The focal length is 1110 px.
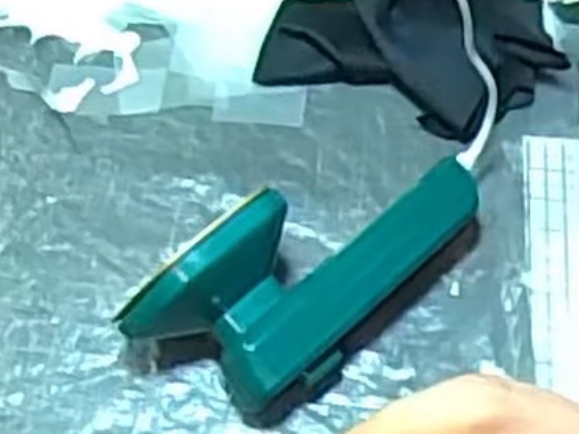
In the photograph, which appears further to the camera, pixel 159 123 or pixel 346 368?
pixel 159 123

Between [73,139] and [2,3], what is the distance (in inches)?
4.34

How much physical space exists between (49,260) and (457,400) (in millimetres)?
402

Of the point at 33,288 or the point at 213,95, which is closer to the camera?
the point at 33,288

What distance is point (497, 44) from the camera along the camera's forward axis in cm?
63.8

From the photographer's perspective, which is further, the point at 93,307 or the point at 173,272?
the point at 93,307

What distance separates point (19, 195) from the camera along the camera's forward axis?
24.42 inches

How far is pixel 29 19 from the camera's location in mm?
679

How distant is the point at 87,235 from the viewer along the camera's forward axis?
1.988 ft

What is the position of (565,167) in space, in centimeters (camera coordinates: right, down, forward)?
(15.5, -2.8, 62.5)

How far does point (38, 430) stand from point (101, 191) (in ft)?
0.464

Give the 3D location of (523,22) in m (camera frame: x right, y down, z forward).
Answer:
(0.139, -0.116, 0.661)

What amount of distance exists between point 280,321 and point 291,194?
0.346 ft

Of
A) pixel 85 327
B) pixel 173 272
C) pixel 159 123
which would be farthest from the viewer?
pixel 159 123

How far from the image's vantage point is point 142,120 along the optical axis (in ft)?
2.114

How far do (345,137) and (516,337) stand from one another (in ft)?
0.502

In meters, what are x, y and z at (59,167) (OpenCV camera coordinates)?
(-0.131, -0.028, 0.630)

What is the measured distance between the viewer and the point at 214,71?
66.0 cm

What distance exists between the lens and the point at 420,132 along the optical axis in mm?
636

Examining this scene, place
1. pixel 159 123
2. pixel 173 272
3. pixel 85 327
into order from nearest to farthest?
pixel 173 272, pixel 85 327, pixel 159 123

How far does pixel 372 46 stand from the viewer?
0.633 m

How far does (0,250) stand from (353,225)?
7.55 inches

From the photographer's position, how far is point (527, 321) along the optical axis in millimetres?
572
